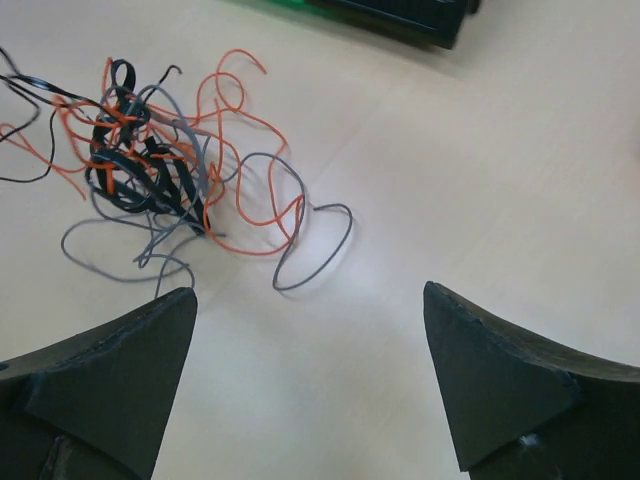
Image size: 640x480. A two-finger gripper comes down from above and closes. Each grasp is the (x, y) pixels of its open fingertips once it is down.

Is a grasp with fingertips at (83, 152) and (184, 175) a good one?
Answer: Yes

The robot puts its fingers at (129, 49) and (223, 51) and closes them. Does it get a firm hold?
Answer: No

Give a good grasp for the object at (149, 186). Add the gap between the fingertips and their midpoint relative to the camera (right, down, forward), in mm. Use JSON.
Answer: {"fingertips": [[109, 204], [170, 100]], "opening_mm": 76, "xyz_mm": [-113, -57, 244]}

